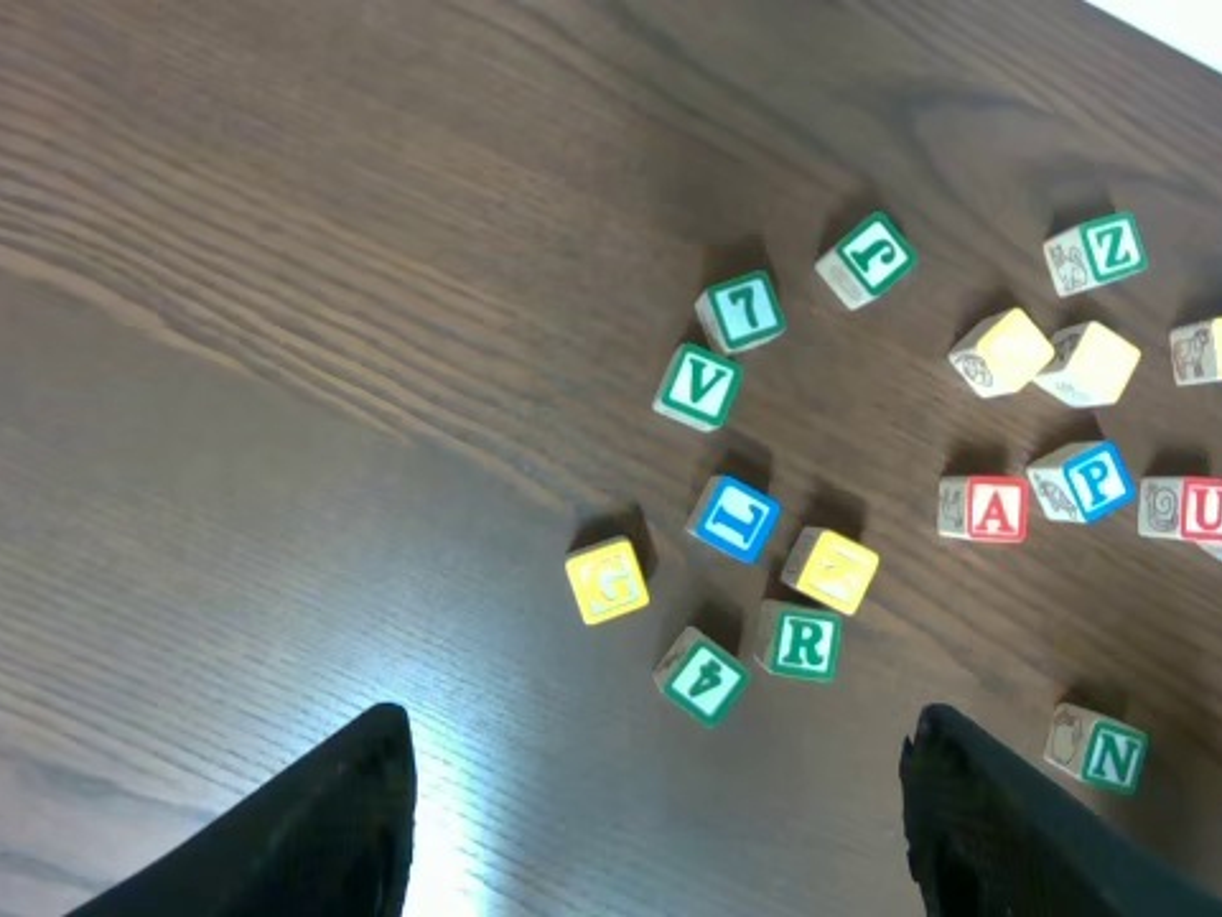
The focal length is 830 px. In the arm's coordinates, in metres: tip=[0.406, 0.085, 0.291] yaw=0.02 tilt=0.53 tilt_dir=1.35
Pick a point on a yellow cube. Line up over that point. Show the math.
Yellow cube: pixel (604, 571)
Spot straight below the gripper: (565, 571)
Offset right in the picture ≈ 0.017 m
Offset up in the picture ≈ 0.000 m
Picture right, in the arm's axes = (cos(yaw), sin(yaw)) = (cos(0.02), sin(0.02)) = (1.000, 0.020)
Picture up, in the arm's axes = (-sin(yaw), cos(yaw)) = (-0.020, 1.000)
Move = offset right · picture right + offset up · picture up = 0.017 · (1.000, 0.020) + 0.000 · (-0.020, 1.000) = (0.017, 0.000) m
New position = tip + move = (0.406, 0.085) + (0.017, 0.000) = (0.423, 0.085) m
Distance to move = √(0.017² + 0.000²) = 0.017 m
Lined up before moving (within 0.02 m)? 0.017 < 0.02, so yes
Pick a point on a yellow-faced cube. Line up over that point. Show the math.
Yellow-faced cube: pixel (1085, 378)
Spot straight below the gripper: (565, 571)
Offset right in the picture ≈ 0.245 m
Offset up in the picture ≈ 0.090 m
Picture right, in the arm's axes = (cos(yaw), sin(yaw)) = (cos(0.02), sin(0.02)) = (1.000, 0.020)
Picture up, in the arm's axes = (-sin(yaw), cos(yaw)) = (-0.020, 1.000)
Move = offset right · picture right + offset up · picture up = 0.245 · (1.000, 0.020) + 0.090 · (-0.020, 1.000) = (0.243, 0.095) m
New position = tip + move = (0.406, 0.085) + (0.243, 0.095) = (0.649, 0.180) m
Distance to move = √(0.243² + 0.095²) = 0.261 m
Lined up before moving (within 0.02 m)? 0.261 ≥ 0.02, so no
